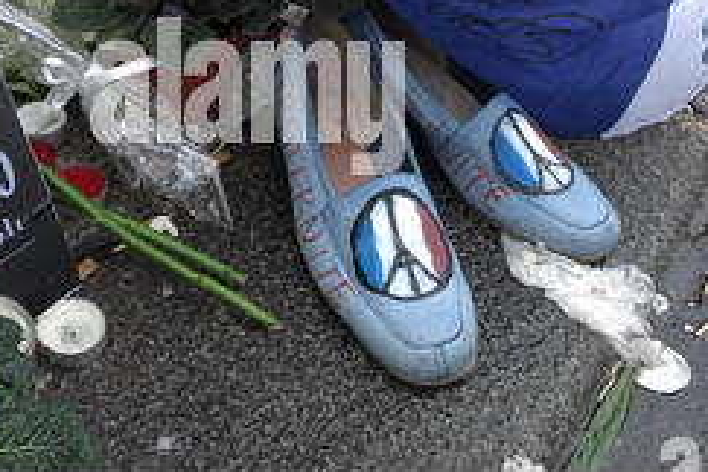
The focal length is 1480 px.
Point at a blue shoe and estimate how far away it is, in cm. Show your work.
Pixel: (377, 249)
Opposite edges: (281, 50), (453, 380)
Apparent size = √((453 − 281)² + (380 − 50)²) = 372 px
True size ≈ 23.1 cm
Distance from the camera = focal length × true size ÷ apparent size = 1480 × 23.1 ÷ 372 = 91.9 cm
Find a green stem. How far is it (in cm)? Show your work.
Pixel: (155, 252)
Opposite edges: (42, 170), (275, 327)
Apparent size = √((275 − 42)² + (327 − 170)²) = 281 px
True size ≈ 17.5 cm
Distance from the camera = focal length × true size ÷ apparent size = 1480 × 17.5 ÷ 281 = 92.2 cm
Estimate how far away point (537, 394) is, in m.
0.907
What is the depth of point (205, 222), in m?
1.000
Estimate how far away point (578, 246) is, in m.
0.973
